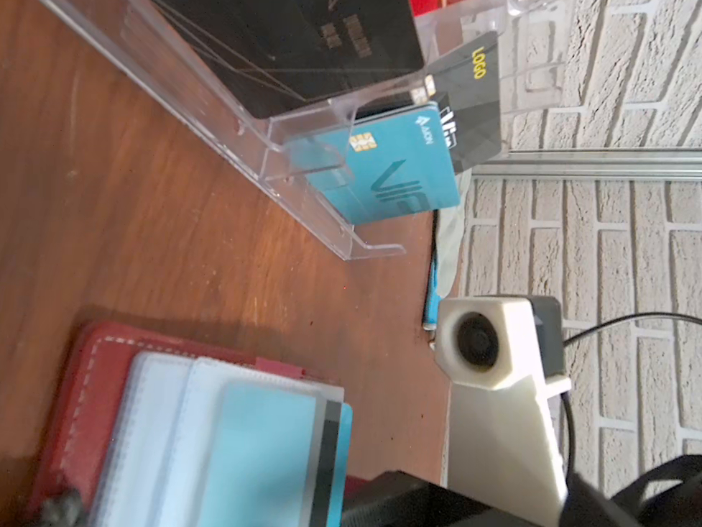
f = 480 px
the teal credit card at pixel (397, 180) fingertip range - 13.5 cm
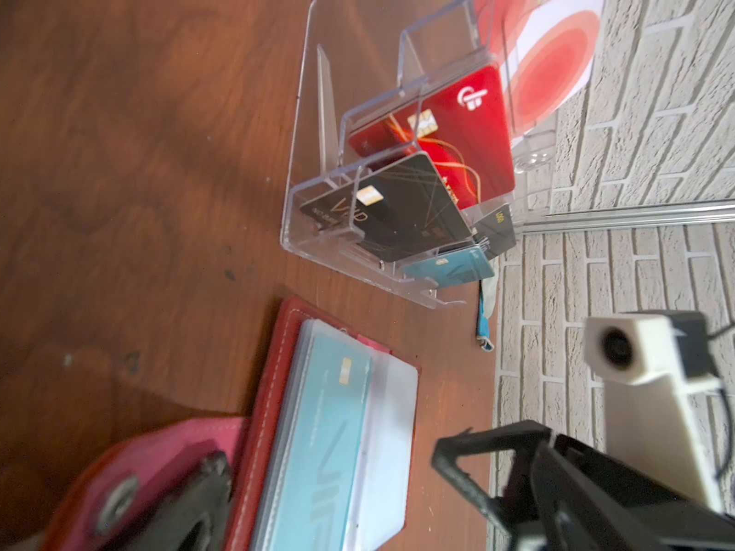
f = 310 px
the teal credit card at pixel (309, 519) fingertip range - 5.0 cm
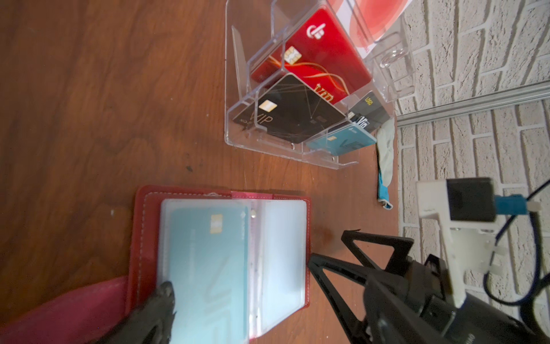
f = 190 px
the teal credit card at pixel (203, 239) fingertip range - 4.7 cm
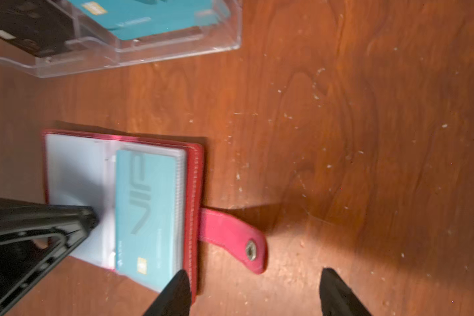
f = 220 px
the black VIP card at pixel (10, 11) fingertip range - 21.3 cm
